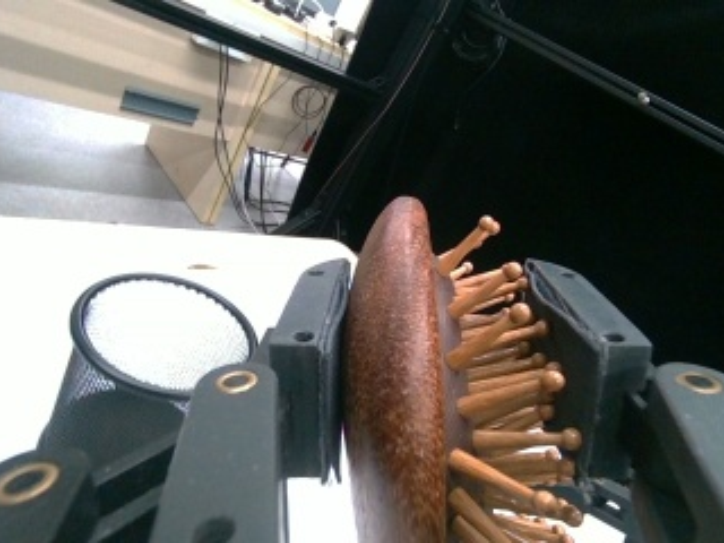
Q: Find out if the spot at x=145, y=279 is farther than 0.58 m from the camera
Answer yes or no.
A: No.
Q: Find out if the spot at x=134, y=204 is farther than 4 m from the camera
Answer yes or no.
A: No.
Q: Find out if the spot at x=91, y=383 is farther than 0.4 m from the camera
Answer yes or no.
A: No.
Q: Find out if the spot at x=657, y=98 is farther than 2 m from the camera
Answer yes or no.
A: No.
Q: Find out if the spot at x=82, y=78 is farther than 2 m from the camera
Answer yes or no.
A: No.
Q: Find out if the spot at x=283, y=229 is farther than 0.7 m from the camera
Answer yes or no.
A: Yes.
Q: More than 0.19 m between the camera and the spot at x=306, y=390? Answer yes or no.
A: No.
